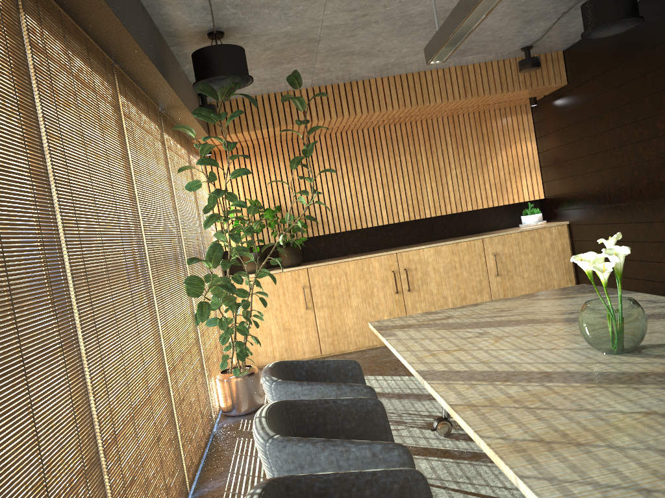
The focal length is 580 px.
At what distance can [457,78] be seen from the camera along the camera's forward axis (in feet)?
24.1

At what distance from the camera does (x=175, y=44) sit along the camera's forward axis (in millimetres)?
4952

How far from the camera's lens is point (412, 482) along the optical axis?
6.60 feet

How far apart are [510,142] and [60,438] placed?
7765 mm

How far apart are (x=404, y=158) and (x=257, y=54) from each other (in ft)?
11.2

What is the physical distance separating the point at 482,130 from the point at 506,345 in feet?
19.7

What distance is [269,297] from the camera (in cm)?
774

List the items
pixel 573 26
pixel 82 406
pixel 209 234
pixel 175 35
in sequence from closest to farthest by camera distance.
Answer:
pixel 82 406, pixel 175 35, pixel 573 26, pixel 209 234

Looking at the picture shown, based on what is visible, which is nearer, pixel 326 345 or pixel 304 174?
pixel 326 345

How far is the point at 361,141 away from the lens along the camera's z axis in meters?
8.40

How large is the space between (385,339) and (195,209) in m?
3.50

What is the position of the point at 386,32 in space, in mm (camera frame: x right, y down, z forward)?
(524, -2093, 5565)

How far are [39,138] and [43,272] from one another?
0.57 meters

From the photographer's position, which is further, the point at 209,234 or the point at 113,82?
the point at 209,234

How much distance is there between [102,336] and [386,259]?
17.6ft

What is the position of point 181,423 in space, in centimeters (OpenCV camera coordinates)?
(-109, 126, 415)

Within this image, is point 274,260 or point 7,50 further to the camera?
point 274,260

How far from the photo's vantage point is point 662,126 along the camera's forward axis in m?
5.82

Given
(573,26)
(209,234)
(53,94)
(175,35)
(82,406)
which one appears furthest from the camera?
(209,234)

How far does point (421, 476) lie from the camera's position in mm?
2027

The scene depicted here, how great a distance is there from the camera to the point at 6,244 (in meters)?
2.01

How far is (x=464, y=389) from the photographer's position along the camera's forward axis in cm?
251

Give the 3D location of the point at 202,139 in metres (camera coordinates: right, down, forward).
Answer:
(-1.10, -0.94, 4.90)
